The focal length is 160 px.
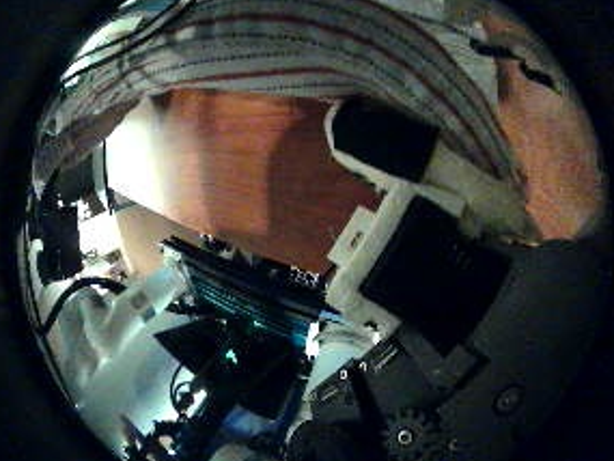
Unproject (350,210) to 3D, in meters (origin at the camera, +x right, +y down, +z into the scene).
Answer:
(0.033, -0.016, 0.120)

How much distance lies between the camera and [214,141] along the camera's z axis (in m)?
0.137

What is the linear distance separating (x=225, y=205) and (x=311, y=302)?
19.9 cm

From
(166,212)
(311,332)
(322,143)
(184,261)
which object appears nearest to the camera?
(322,143)

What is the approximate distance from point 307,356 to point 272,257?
293 mm

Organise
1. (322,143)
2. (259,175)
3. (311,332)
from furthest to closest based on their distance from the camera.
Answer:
(311,332)
(259,175)
(322,143)

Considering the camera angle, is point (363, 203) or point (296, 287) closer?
point (363, 203)

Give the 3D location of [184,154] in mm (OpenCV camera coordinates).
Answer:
(-150, -92, 157)

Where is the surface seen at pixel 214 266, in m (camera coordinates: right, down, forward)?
(-0.198, 0.076, 0.317)

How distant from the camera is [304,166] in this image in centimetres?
11.9

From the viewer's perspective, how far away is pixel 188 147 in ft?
0.497

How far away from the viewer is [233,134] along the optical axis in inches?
5.03

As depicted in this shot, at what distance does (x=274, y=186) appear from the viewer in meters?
0.134

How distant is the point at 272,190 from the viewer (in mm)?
136

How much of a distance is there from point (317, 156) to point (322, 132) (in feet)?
0.058

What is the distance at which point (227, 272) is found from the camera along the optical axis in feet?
1.004

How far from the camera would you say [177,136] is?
15.2cm

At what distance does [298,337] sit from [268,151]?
0.334m

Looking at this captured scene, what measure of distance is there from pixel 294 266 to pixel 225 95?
180 millimetres

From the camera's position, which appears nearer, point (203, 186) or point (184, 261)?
point (203, 186)

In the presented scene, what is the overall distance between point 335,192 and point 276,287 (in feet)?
0.738

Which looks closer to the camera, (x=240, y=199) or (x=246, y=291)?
(x=240, y=199)

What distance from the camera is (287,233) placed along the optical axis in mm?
147
